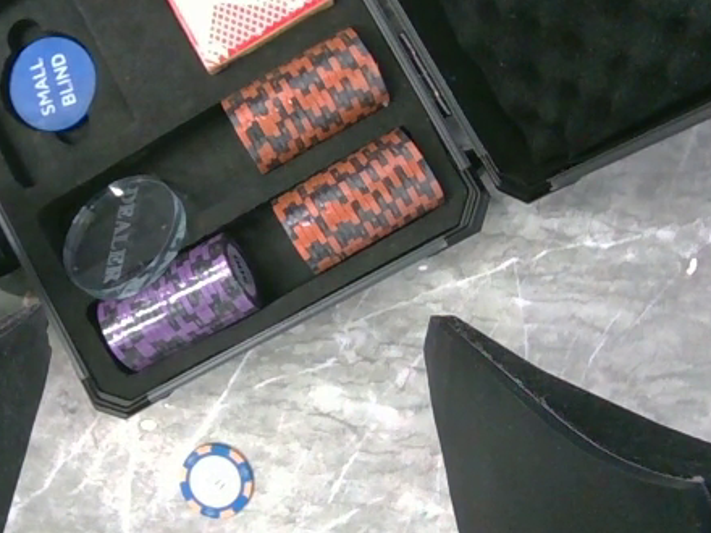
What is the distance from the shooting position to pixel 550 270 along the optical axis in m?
0.37

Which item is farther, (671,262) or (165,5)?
(671,262)

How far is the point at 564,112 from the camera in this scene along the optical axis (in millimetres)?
297

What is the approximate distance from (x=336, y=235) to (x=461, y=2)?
0.11 metres

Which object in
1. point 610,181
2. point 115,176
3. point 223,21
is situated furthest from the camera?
point 610,181

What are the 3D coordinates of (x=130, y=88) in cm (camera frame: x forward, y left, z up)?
(31.7, 10.6, 8.4)

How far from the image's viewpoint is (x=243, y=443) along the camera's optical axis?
0.38 meters

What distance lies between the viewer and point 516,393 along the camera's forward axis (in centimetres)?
10.1

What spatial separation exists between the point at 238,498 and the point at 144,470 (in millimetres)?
55

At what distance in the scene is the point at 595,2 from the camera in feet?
0.88

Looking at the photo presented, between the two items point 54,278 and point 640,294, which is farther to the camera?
point 640,294

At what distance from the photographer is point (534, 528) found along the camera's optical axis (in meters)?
0.10

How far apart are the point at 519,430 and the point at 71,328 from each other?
0.905 ft

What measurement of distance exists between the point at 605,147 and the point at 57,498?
1.094 ft

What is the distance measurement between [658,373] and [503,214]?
0.356ft

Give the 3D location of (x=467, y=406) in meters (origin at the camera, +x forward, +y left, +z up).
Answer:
(0.123, -0.018, -0.023)

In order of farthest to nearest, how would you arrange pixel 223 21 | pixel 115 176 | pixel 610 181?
pixel 610 181 → pixel 115 176 → pixel 223 21

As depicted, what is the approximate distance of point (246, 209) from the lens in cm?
31.8

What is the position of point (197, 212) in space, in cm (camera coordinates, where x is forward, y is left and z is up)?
(32.8, 7.6, 2.6)

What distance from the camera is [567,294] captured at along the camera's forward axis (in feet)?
1.21

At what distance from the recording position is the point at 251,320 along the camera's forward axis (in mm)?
322

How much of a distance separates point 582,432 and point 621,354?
302 millimetres
